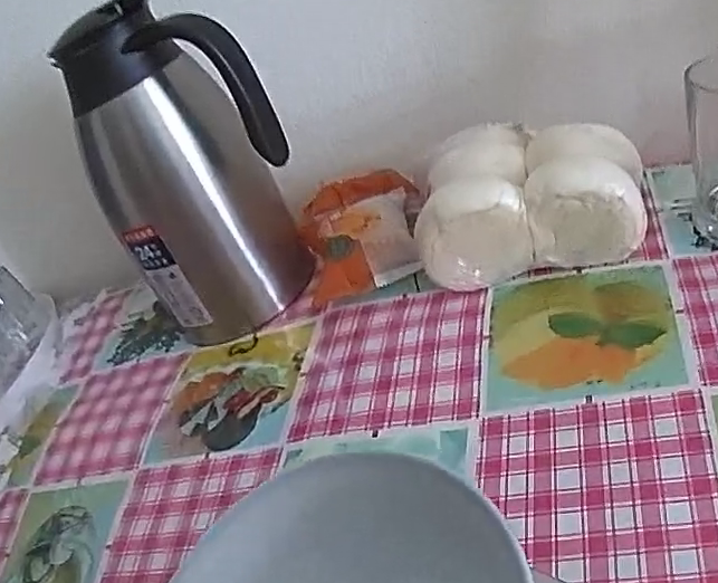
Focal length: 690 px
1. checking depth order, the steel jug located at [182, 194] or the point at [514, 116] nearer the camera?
the steel jug located at [182, 194]
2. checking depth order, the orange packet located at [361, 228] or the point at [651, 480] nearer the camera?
the point at [651, 480]
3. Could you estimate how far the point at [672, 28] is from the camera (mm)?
~489 mm
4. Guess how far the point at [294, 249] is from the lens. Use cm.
~55.2 cm
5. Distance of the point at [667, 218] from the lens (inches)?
~18.2 in
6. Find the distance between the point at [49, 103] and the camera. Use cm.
~63.5 cm
